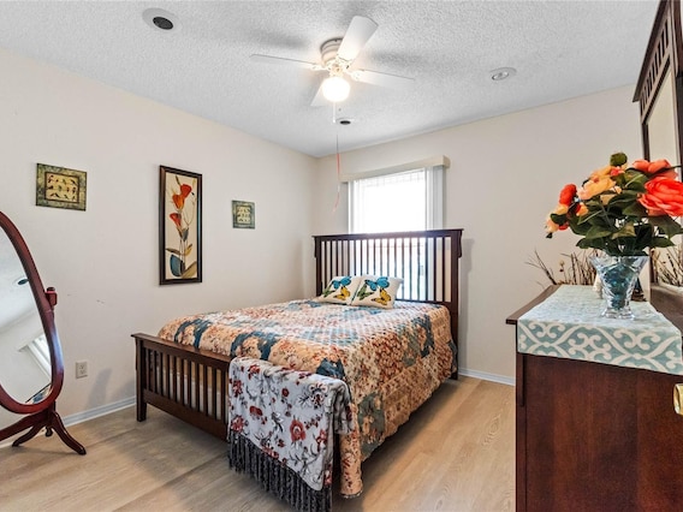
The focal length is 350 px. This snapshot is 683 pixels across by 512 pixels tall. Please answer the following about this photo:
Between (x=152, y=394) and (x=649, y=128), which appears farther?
(x=152, y=394)

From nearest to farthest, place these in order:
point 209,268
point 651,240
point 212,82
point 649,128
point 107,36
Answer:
1. point 651,240
2. point 649,128
3. point 107,36
4. point 212,82
5. point 209,268

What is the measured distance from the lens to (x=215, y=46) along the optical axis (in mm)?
2066

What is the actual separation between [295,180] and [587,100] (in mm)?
2867

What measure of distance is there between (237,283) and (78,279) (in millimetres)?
1360

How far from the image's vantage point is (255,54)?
6.49 feet

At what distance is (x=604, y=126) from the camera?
9.11 ft

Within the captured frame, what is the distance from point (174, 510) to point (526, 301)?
2.91m

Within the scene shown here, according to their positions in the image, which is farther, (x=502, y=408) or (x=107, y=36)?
(x=502, y=408)

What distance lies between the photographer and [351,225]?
4.08 m

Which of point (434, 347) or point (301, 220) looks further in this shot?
point (301, 220)

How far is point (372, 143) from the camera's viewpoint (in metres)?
3.92

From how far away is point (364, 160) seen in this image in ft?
13.3

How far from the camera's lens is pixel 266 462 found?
1.60m

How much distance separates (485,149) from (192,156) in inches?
106

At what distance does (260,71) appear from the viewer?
2372 mm

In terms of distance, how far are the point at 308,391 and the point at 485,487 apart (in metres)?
1.05

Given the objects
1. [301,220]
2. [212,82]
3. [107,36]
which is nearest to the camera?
[107,36]

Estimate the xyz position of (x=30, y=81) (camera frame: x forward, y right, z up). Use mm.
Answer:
(2146, -2010, 1130)

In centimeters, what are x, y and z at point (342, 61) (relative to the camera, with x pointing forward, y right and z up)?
(210, 0, 118)

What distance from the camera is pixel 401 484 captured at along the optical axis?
174 centimetres

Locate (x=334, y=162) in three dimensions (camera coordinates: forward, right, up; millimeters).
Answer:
(4309, -93, 1162)

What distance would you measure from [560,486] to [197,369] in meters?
1.78
